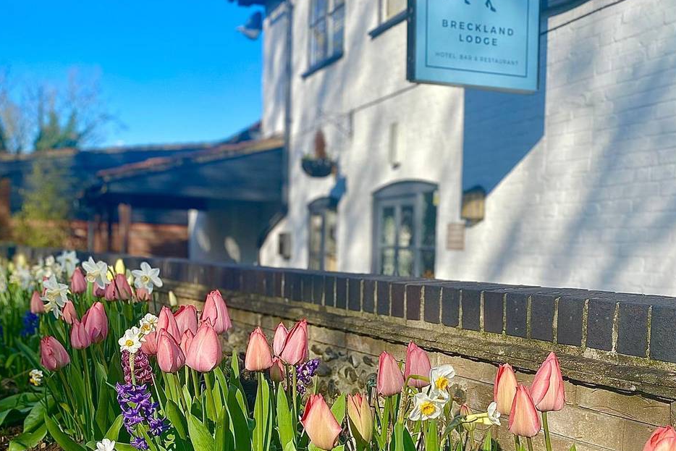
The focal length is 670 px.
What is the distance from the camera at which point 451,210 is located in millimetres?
6586

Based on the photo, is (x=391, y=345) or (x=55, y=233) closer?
(x=391, y=345)

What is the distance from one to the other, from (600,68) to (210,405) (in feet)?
12.9

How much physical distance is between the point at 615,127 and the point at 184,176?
690 cm

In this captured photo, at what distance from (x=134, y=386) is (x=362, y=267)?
606 centimetres

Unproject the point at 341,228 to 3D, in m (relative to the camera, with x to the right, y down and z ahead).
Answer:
(0.04, 0.04, 8.85)

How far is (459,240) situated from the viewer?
639 centimetres

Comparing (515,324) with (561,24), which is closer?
(515,324)

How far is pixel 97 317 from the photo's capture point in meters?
2.66

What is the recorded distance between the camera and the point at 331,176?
30.1 ft

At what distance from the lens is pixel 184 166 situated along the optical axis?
10.2 metres

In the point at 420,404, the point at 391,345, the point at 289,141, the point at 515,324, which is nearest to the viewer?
the point at 420,404

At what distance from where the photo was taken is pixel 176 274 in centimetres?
494

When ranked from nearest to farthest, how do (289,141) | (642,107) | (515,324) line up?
1. (515,324)
2. (642,107)
3. (289,141)

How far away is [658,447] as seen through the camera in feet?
5.05

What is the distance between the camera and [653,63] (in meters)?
4.49

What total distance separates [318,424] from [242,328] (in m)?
2.35

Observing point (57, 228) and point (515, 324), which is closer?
point (515, 324)

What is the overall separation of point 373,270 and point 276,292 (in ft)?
14.0

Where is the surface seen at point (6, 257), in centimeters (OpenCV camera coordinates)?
(-460, 44, 938)

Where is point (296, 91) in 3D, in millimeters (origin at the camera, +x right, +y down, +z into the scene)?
(-649, -2089, 10526)

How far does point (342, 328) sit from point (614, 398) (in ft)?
4.46

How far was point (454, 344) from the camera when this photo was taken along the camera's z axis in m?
2.58
